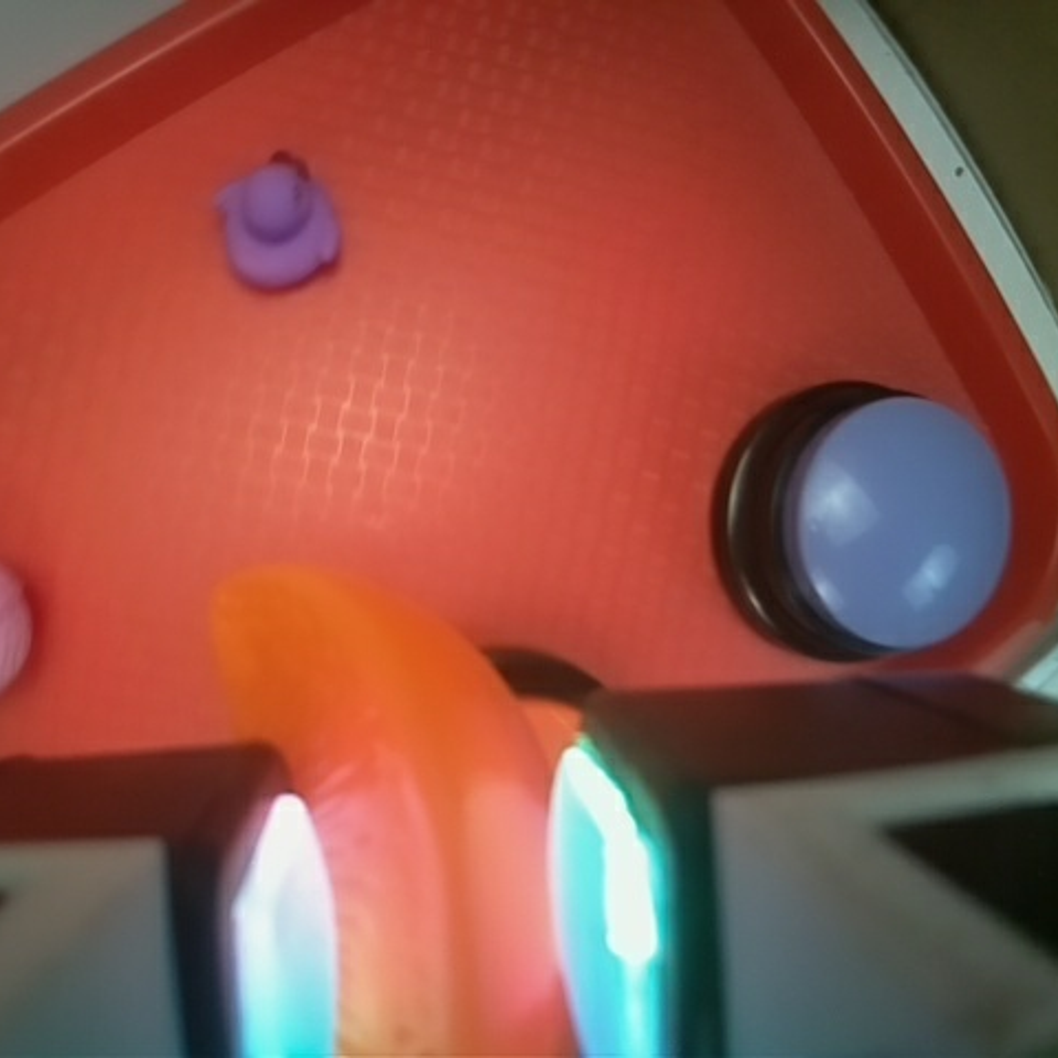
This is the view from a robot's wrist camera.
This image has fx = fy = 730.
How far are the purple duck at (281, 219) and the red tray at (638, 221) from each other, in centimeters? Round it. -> Around 11 centimeters
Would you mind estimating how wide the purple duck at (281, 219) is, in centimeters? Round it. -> Around 3 centimeters
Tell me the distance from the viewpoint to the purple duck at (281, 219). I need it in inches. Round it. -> Around 8 inches
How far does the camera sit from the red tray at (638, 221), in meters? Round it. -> Around 0.23 meters
